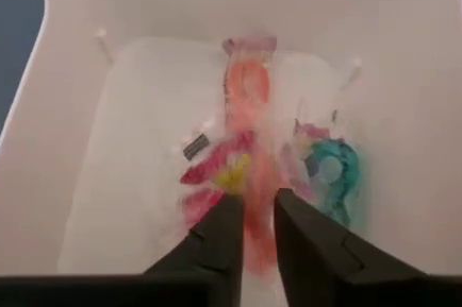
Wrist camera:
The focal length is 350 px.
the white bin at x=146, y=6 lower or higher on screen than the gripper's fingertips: Higher
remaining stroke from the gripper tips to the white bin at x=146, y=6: 2.8 inches
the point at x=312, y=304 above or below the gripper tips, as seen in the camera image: Below
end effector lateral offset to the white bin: Left by 1.9 inches
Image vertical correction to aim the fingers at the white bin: Up
